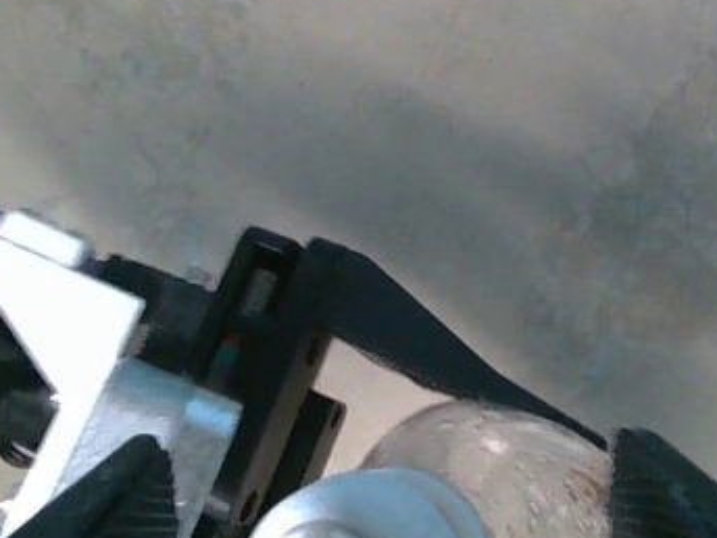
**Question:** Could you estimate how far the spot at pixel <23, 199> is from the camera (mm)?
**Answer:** 520 mm

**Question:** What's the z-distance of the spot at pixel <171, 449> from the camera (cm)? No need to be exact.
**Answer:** 14 cm

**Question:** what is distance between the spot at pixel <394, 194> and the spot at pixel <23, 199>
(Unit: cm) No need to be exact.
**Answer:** 25 cm

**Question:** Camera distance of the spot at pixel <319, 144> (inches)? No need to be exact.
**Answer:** 17 in

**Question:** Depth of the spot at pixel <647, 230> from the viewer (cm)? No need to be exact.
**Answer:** 37 cm

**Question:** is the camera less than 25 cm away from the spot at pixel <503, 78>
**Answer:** No

